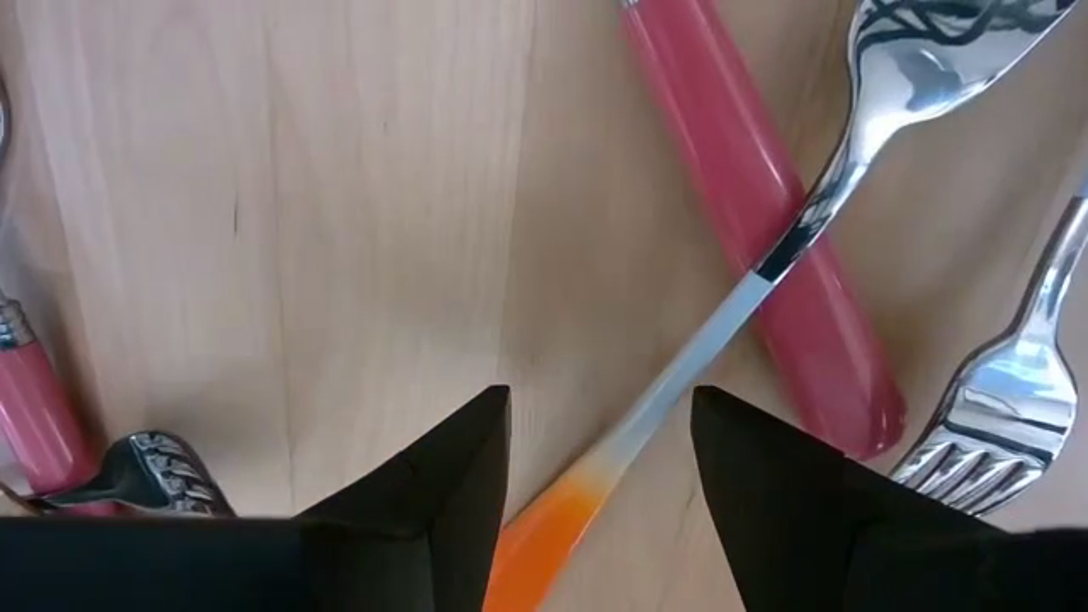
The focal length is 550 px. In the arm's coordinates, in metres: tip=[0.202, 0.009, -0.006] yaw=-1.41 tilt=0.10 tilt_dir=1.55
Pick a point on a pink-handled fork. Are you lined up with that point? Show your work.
Pink-handled fork: at (767, 238)
Going straight down, the gripper lands at: (600, 386)
Error right in the image: about 0.028 m
Error up in the image: about 0.035 m
Image right, in the arm's axes = (cos(yaw), sin(yaw)) = (cos(-1.41), sin(-1.41)) = (0.160, -0.987)
Image up, in the arm's axes = (-sin(yaw), cos(yaw)) = (0.987, 0.160)
Move = error right * image right + error up * image up = 0.028 * (0.160, -0.987) + 0.035 * (0.987, 0.160) = (0.039, -0.022) m
Target = tip + move = (0.202, 0.009) + (0.039, -0.022) = (0.241, -0.013) m
Length of the move = sqrt(0.039^2 + (-0.022)^2) = 0.045 m
Lined up (within 0.02 m)? 0.045 >= 0.02, so no
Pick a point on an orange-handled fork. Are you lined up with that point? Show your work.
Orange-handled fork: at (682, 383)
Going straight down, the gripper lands at: (600, 386)
Error right in the image: about 0.017 m
Error up in the image: about 0.004 m
Image right, in the arm's axes = (cos(yaw), sin(yaw)) = (cos(-1.41), sin(-1.41)) = (0.160, -0.987)
Image up, in the arm's axes = (-sin(yaw), cos(yaw)) = (0.987, 0.160)
Move = error right * image right + error up * image up = 0.017 * (0.160, -0.987) + 0.004 * (0.987, 0.160) = (0.007, -0.016) m
Target = tip + move = (0.202, 0.009) + (0.007, -0.016) = (0.209, -0.007) m
Length of the move = sqrt(0.007^2 + (-0.016)^2) = 0.017 m
Lined up (within 0.02 m)? 0.017 < 0.02, so yes
